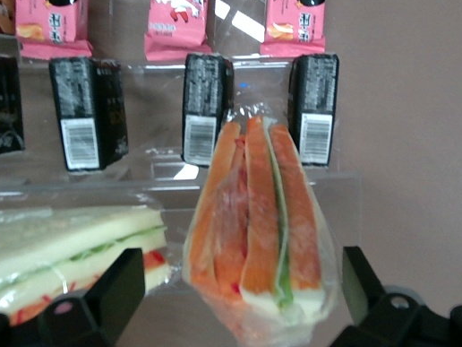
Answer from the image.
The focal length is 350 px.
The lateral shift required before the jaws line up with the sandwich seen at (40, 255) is 10 cm left.
